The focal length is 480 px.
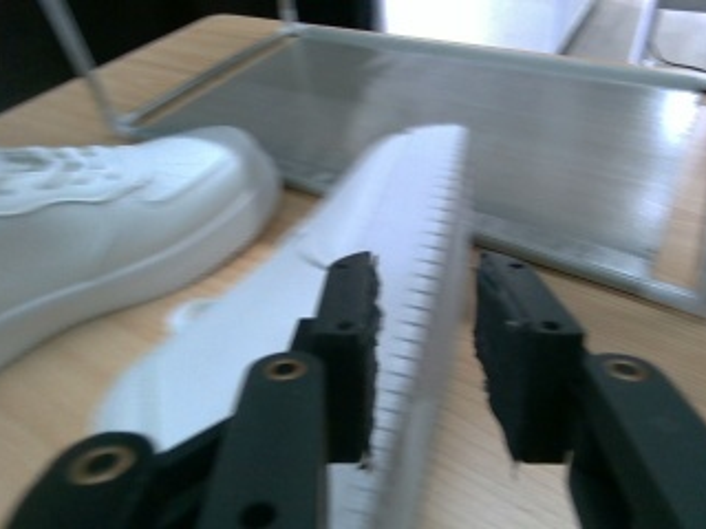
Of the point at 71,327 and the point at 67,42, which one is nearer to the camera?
the point at 71,327

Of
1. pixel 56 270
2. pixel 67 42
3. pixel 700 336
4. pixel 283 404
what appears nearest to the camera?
pixel 283 404

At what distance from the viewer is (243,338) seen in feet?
0.483

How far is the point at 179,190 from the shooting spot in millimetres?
277

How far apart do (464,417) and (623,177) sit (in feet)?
0.693

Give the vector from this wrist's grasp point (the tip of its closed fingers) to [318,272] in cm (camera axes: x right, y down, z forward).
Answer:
(-2.7, -0.4, 4.8)

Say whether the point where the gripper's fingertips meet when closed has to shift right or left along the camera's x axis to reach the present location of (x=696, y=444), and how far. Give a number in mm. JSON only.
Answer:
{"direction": "right", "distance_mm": 23}

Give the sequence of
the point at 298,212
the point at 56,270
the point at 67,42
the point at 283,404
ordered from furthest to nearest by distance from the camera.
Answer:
1. the point at 67,42
2. the point at 298,212
3. the point at 56,270
4. the point at 283,404

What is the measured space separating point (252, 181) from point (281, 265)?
0.146m

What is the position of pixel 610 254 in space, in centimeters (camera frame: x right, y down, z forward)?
(14.8, -0.6, 26.6)

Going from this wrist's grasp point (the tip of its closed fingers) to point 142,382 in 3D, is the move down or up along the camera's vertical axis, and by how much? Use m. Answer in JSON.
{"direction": "down", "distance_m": 0.029}

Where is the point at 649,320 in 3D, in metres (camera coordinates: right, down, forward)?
(0.153, 0.029, 0.236)

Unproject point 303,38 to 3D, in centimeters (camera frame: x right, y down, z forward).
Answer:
(-5.7, -26.4, 56.3)

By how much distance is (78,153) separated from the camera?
0.907ft

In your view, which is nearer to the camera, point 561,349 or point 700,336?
point 561,349

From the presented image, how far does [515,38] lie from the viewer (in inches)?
68.12

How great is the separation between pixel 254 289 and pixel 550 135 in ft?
0.947

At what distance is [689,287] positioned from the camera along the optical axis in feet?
0.791

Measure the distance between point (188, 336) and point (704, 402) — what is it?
0.720 feet

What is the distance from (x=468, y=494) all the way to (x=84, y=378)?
0.204m

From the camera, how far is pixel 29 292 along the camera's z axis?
253mm

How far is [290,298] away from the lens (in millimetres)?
155

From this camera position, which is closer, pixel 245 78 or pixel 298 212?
pixel 298 212

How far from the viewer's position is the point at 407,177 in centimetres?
17.6

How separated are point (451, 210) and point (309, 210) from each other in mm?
187

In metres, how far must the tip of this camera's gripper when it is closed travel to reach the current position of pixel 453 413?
0.127

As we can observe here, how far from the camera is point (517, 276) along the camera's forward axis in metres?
0.089
